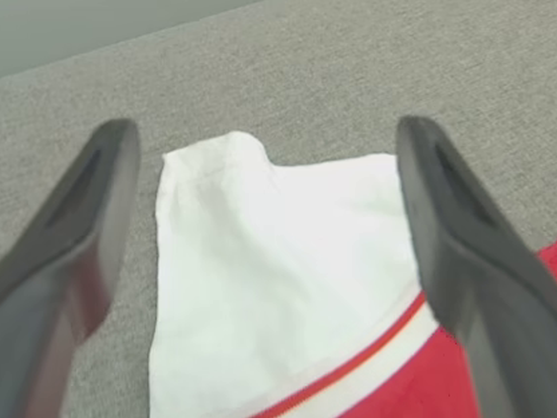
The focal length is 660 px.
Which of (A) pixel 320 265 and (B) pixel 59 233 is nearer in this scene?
(B) pixel 59 233

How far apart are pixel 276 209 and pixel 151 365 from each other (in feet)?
0.247

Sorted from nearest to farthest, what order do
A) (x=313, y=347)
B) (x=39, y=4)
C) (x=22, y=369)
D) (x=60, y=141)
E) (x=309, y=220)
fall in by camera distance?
(x=22, y=369), (x=313, y=347), (x=309, y=220), (x=60, y=141), (x=39, y=4)

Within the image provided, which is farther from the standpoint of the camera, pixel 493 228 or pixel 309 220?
pixel 309 220

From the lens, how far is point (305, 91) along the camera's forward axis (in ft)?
1.074

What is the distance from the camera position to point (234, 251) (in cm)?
26.1

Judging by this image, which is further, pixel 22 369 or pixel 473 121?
pixel 473 121

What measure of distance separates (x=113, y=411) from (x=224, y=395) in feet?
0.126

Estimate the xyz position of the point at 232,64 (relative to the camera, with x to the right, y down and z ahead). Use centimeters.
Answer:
(-2.5, -7.7, 34.3)

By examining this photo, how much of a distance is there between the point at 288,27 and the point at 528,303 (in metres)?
0.314

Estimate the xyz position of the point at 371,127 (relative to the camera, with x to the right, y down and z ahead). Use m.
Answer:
(0.044, -0.039, 0.312)

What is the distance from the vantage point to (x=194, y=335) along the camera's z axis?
243 mm

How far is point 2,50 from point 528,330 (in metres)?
0.558

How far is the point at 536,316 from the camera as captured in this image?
74 millimetres

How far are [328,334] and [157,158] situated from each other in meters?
0.112

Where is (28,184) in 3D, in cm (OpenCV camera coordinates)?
(-11.1, -1.1, 28.6)

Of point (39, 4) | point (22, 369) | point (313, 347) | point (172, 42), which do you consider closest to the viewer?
point (22, 369)

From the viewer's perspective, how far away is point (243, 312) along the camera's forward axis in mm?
247

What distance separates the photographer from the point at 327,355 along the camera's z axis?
239mm

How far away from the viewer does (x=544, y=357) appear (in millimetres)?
70

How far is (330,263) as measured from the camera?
0.854 ft

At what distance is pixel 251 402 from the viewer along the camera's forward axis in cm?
22.8

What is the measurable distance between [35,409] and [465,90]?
0.296 m
